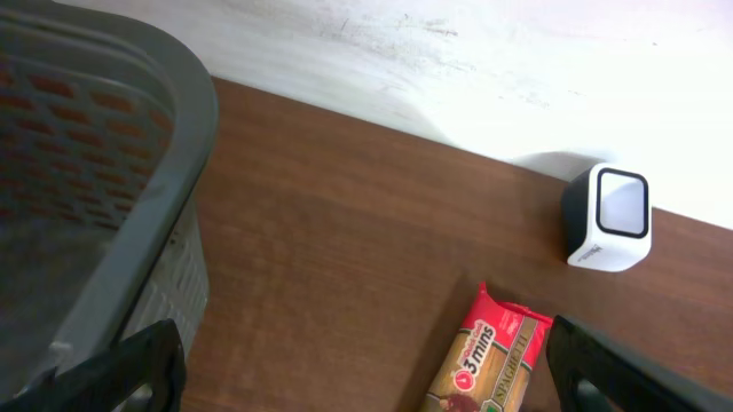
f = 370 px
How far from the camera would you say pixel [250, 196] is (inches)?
Approximately 18.6 in

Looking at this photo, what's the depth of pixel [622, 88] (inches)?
Approximately 17.1 in

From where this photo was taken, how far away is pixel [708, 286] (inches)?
Approximately 21.0 in

